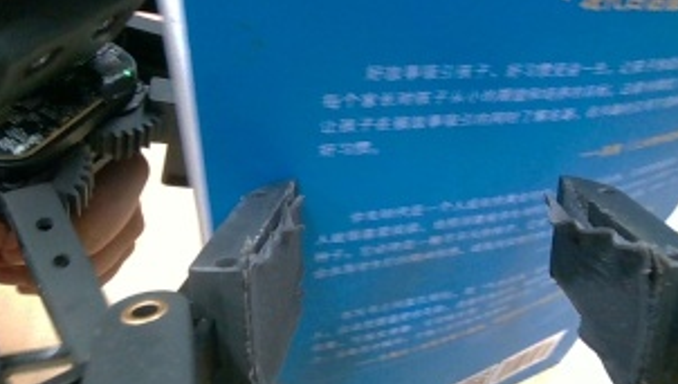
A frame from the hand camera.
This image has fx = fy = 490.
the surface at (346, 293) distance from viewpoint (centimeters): 14.2
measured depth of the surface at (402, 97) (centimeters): 10.7
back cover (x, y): (495, 133)
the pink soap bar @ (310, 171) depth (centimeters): can't see any pink soap bar
